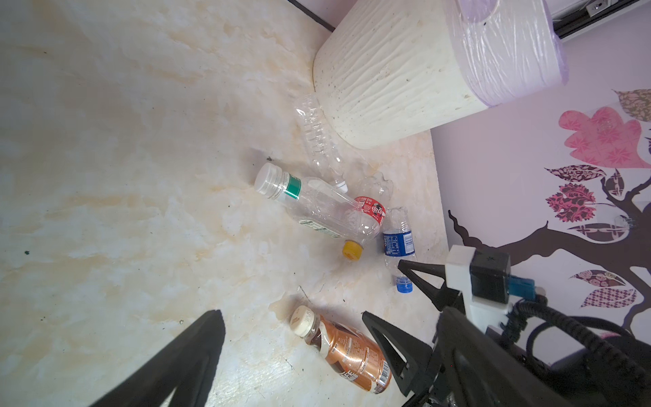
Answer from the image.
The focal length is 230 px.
Q: Suppose the camera sits at the origin with axes x right, y down, z forward. Where, in m, is the brown bottle?
A: [0.033, 0.201, 0.303]
